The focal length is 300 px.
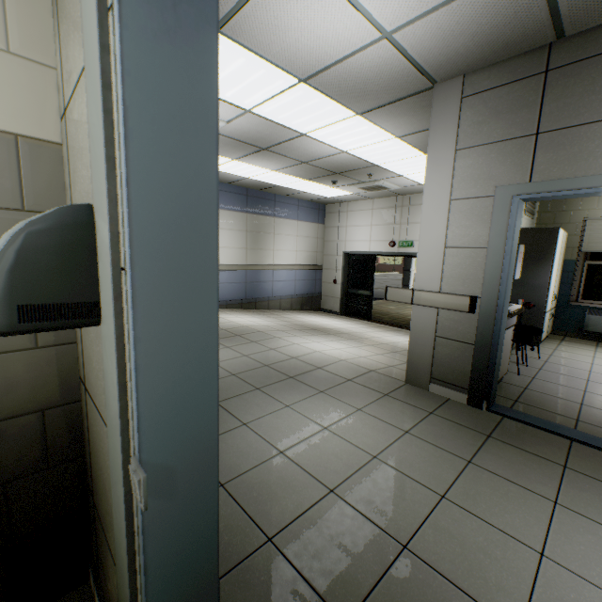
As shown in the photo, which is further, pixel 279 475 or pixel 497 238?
pixel 497 238

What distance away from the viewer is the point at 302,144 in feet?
16.4

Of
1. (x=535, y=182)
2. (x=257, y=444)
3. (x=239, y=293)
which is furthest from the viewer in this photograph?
(x=239, y=293)

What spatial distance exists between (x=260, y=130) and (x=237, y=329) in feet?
11.3

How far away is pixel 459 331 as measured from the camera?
125 inches

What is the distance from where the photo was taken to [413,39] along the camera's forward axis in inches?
98.3

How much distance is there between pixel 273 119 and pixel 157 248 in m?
4.20

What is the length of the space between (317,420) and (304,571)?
52.2 inches

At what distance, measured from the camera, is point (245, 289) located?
899 centimetres

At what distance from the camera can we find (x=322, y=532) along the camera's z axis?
1.63 m

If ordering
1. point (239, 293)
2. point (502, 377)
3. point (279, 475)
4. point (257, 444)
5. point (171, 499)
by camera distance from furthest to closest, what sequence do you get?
1. point (239, 293)
2. point (502, 377)
3. point (257, 444)
4. point (279, 475)
5. point (171, 499)

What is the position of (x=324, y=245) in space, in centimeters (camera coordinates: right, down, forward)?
(85, -202, 1106)

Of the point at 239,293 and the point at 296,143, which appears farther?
the point at 239,293

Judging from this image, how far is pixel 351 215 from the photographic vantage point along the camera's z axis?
10086 millimetres

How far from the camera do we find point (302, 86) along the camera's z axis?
326 cm

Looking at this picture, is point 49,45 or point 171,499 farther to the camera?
point 49,45

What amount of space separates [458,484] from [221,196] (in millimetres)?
7921

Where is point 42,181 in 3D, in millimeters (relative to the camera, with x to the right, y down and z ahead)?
(-927, -431, 1081)

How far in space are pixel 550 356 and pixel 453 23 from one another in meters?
4.94

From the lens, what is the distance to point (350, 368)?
4.06 metres

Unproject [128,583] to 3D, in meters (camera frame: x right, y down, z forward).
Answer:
(-0.44, 0.72, 0.76)

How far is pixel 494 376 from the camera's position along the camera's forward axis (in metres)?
3.00

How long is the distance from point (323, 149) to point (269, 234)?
14.4ft
